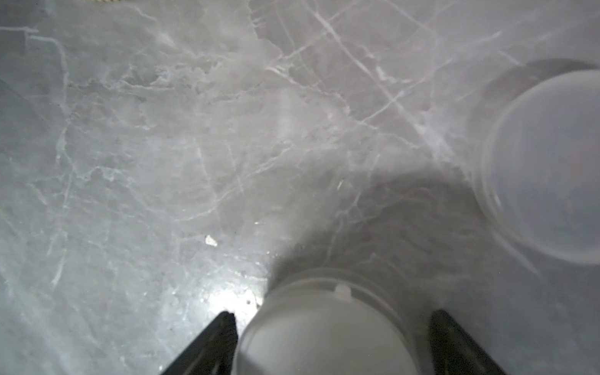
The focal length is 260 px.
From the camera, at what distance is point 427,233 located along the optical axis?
0.09 metres

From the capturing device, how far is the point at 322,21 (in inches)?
4.14

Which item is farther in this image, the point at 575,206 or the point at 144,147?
the point at 144,147

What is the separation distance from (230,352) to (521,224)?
113 millimetres

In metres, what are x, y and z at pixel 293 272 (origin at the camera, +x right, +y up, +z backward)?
(-0.002, -0.033, -0.110)

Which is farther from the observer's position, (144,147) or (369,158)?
(144,147)

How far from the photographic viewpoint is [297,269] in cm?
10.9

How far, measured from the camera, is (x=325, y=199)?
10.6 centimetres

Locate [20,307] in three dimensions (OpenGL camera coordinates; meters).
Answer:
(-0.148, -0.059, -0.155)

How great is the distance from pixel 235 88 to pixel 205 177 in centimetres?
4.0

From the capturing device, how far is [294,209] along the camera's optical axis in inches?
4.31

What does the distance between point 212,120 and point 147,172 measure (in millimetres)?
41

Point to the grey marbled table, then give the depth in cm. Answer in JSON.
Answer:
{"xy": [145, 134], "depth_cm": 13.1}

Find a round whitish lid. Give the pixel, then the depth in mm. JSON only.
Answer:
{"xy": [328, 352], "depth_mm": 76}

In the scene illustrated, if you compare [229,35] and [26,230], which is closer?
[229,35]

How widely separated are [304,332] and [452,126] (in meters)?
0.08

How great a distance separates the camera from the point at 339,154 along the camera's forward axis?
104 mm

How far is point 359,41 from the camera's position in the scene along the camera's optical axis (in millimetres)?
101

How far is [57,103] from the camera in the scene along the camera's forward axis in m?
0.15
